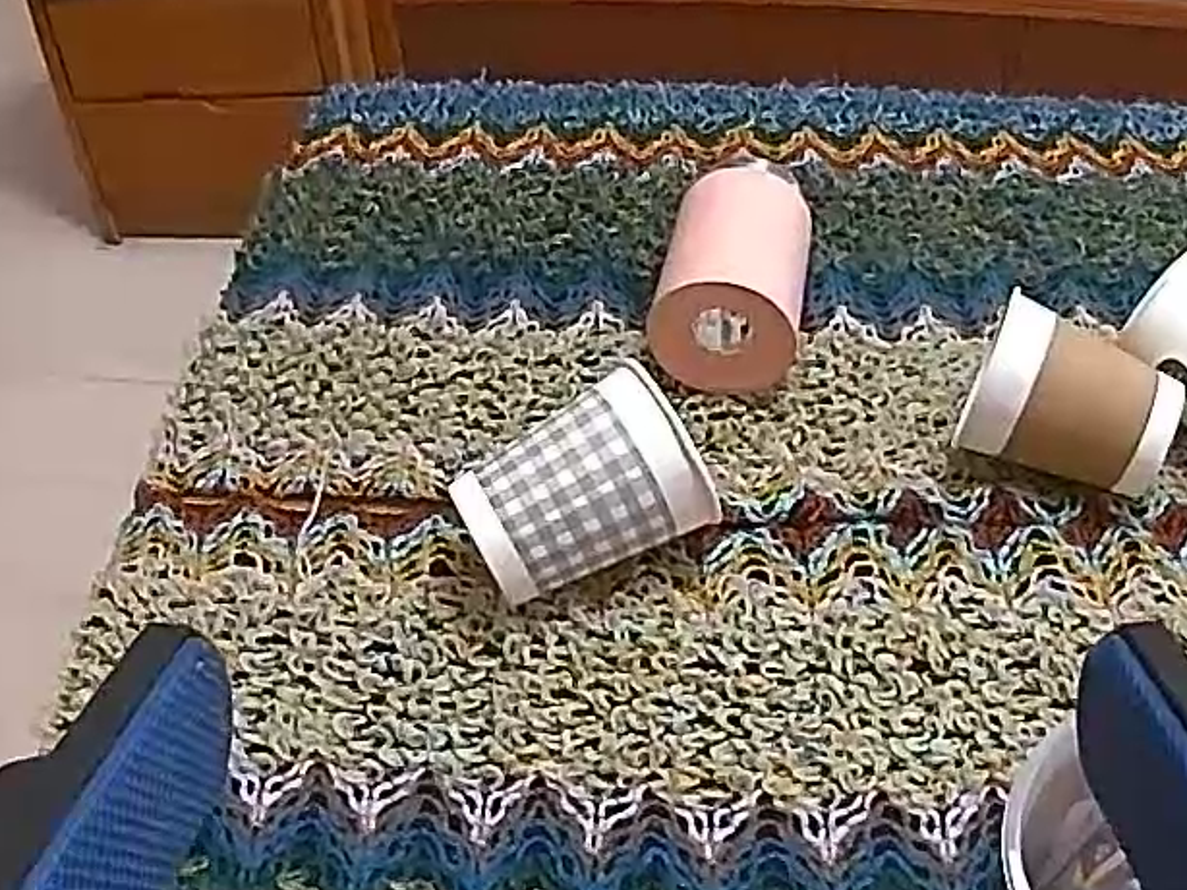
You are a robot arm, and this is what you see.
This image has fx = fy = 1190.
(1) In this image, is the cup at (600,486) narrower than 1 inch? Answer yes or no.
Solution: No.
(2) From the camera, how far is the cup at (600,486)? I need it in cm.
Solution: 41.6
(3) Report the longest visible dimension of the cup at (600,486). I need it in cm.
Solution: 8.4
